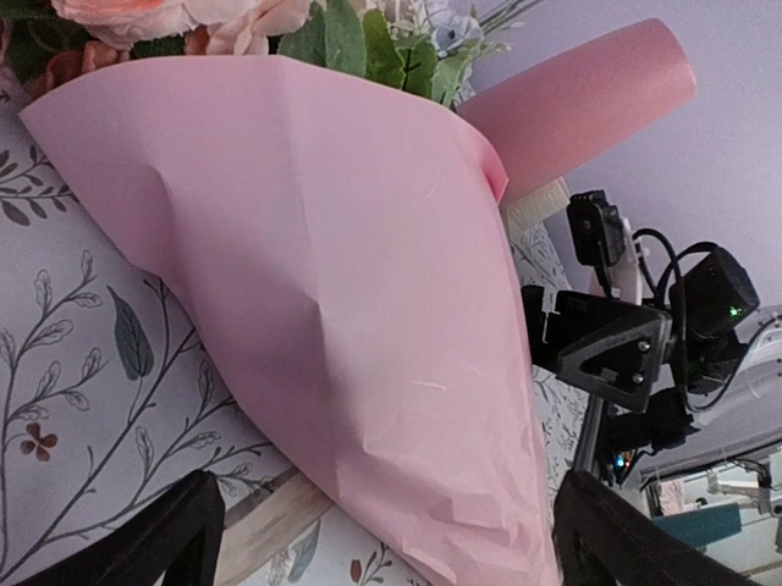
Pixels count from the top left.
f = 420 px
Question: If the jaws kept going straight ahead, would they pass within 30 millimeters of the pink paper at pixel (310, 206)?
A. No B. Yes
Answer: A

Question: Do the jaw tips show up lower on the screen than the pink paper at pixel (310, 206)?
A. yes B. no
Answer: A

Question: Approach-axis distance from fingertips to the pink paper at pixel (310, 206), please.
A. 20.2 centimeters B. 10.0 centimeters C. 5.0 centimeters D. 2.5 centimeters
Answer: C

